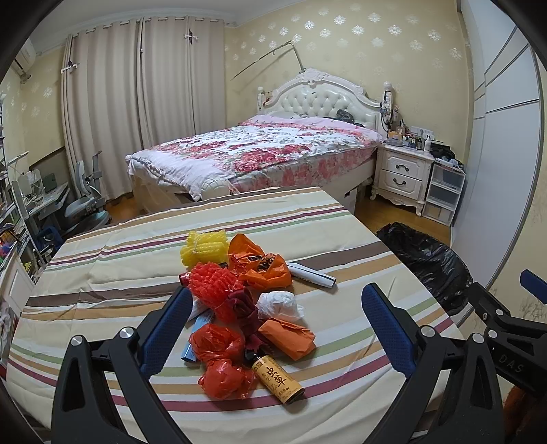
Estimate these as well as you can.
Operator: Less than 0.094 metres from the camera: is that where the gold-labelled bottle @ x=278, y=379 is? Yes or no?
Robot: no
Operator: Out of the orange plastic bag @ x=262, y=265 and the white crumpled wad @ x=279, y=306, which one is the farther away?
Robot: the orange plastic bag
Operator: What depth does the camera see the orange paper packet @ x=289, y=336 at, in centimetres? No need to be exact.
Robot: 18 centimetres
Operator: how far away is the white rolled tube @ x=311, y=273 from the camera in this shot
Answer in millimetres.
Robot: 267 millimetres
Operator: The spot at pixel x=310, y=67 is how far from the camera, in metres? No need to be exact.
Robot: 2.02 metres
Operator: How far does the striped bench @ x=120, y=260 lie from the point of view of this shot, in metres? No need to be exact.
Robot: 0.32 metres
